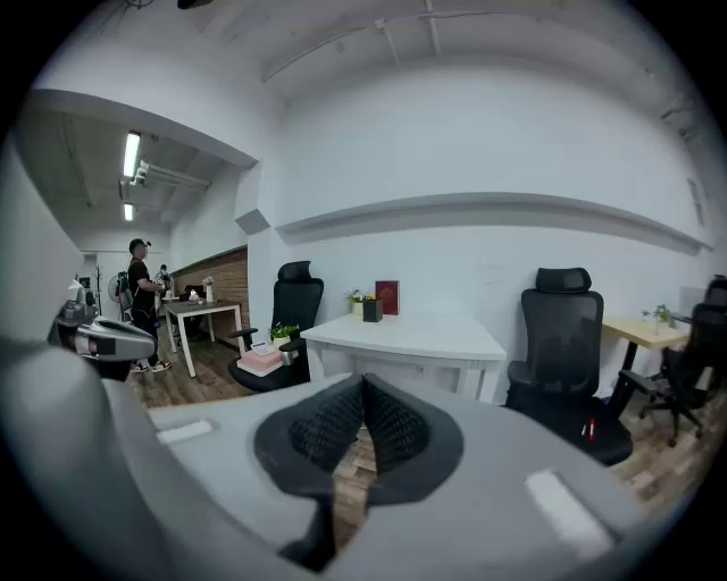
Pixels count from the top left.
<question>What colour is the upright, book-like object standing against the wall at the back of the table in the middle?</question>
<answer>Dark red</answer>
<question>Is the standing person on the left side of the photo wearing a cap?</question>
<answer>Yes, they are.</answer>
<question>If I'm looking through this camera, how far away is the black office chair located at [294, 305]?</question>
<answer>around 1272 mm</answer>
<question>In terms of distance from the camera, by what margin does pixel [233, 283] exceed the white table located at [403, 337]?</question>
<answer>around 1344 mm</answer>
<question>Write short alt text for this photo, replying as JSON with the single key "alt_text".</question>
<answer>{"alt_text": "Fisheye view past a gripper's jaws into an office with desks, mesh-backed chairs and a person standing on the left."}</answer>
